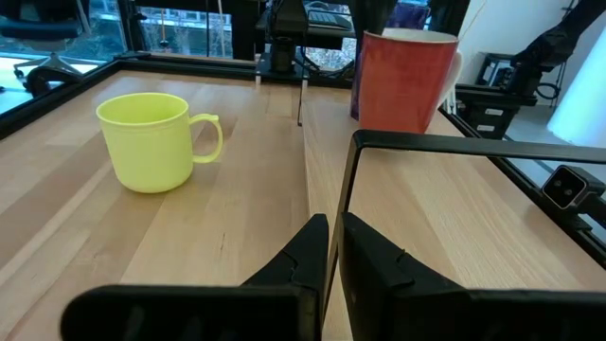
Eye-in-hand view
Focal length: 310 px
(1) Relative to the TCP, is the pale handle near (201, 159) off to the right? Write 1 for yes and 0 for no.
Solution: 0
(2) How far does the pale handle near (201, 159) lie from the point of view of this shot, in cm?
Solution: Around 39.3 cm
